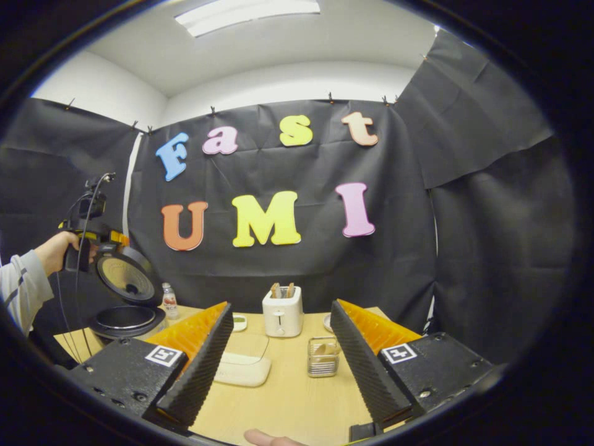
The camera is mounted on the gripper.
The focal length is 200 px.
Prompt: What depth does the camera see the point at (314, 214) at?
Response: Approximately 40.7in.

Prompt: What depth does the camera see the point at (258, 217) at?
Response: Approximately 41.5in.

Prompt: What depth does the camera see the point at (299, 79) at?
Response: Approximately 52.9in.

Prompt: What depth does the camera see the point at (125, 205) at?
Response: Approximately 36.8in.

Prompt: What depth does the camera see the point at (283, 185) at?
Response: Approximately 42.7in.

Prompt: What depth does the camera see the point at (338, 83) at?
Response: Approximately 51.5in.

